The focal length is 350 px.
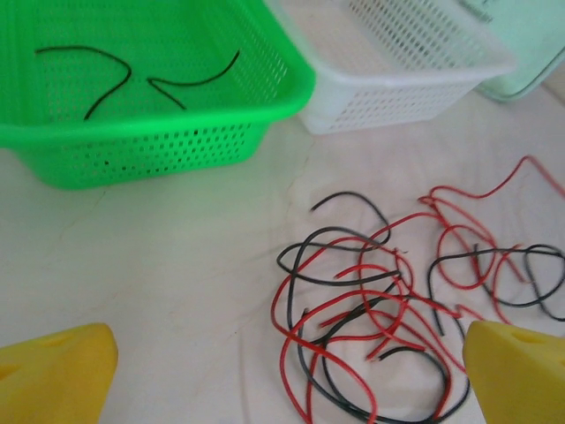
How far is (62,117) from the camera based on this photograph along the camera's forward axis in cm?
32.0

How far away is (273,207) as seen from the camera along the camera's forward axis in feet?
1.059

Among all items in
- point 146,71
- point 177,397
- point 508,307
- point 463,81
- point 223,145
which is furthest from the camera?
point 146,71

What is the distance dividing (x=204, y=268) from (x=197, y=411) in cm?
9.9

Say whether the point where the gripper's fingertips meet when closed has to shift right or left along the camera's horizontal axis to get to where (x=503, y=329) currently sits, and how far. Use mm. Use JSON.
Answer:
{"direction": "right", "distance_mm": 52}

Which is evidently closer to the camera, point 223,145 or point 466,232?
point 223,145

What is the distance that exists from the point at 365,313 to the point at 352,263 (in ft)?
0.147

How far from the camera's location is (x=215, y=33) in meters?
0.417

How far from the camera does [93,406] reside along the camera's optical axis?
0.085m

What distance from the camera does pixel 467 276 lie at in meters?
0.327

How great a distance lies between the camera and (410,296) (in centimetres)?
28.2

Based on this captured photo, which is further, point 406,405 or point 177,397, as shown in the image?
point 406,405

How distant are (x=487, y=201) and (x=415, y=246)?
132 mm

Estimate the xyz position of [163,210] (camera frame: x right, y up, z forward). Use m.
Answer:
(-0.101, 0.001, 0.294)

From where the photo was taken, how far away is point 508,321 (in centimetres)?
30.8

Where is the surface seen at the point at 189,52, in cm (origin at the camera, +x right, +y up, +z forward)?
(-11.3, 19.2, 41.7)

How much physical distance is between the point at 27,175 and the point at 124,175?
3.19 inches

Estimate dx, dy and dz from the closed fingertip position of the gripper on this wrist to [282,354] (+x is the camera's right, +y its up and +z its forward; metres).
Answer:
(-0.002, -0.065, 0.148)

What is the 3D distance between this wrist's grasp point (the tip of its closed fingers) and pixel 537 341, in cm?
5.8

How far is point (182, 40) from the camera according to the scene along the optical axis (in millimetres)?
430

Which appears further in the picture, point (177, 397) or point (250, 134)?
point (250, 134)

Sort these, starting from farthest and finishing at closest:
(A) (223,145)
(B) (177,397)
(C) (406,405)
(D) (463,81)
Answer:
(D) (463,81) > (A) (223,145) > (C) (406,405) > (B) (177,397)

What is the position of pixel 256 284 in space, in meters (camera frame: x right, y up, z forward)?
(-0.021, -0.058, 0.276)

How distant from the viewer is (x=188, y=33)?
1.449 ft

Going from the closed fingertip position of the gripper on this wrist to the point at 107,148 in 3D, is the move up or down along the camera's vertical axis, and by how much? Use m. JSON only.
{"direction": "up", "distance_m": 0.079}

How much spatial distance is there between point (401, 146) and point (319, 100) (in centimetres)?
14.1

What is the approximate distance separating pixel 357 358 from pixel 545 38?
48.3 centimetres
